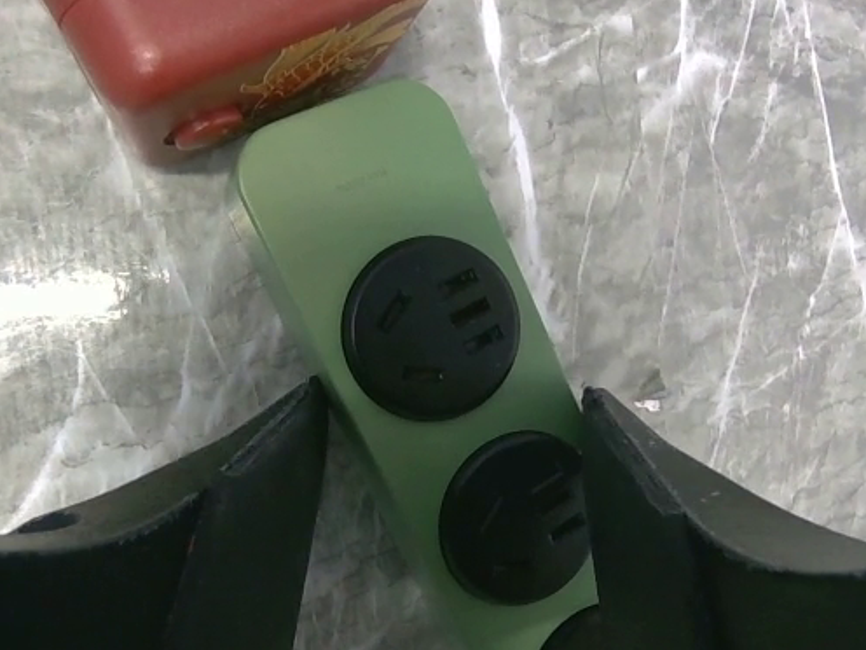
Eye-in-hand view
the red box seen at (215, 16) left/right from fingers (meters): left by 0.032
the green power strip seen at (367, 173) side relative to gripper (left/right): left
